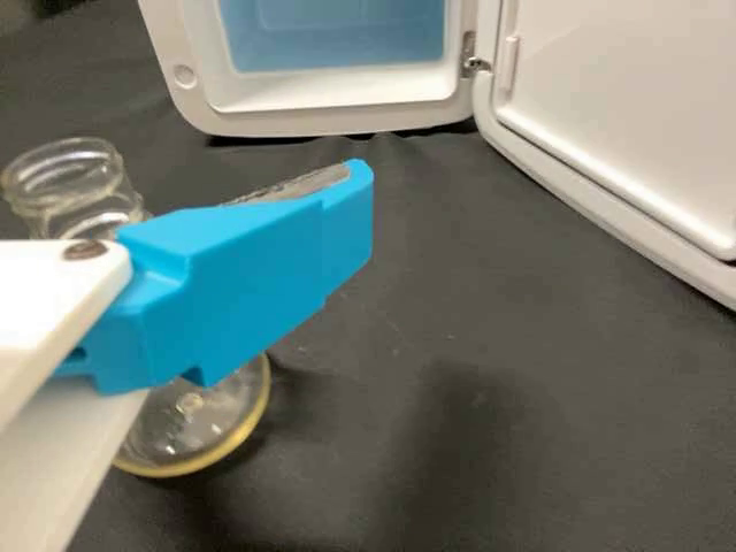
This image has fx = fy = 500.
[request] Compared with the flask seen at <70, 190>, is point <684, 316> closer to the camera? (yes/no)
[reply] No.
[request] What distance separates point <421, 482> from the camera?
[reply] ~21.6 centimetres.
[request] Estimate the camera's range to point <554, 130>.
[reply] ~33.6 centimetres.
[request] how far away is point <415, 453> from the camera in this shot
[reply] ~22.5 centimetres.
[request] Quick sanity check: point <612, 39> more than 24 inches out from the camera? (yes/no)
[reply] No.
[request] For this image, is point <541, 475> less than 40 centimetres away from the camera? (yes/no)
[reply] Yes.
